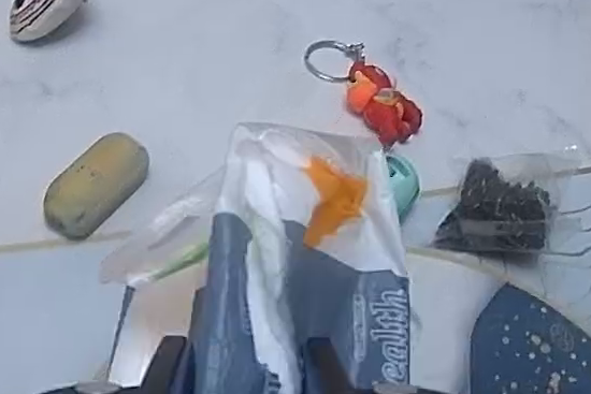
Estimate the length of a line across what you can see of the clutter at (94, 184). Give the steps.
Actual span ≈ 5.3 cm
Edges: (50, 227), (138, 142)
Span in pixels = √((138 − 50)² + (227 − 142)²) = 122 px
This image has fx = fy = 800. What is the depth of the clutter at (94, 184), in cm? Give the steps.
Distance from the camera = focal length × actual span / span in pixels = 800 × 5.3 / 122 = 34.8 cm
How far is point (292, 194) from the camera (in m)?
0.164
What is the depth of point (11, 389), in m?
0.274
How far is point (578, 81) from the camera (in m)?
0.453
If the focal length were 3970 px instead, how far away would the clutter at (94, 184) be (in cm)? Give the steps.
Distance from the camera = focal length × actual span / span in pixels = 3970 × 5.3 / 122 = 172.5 cm
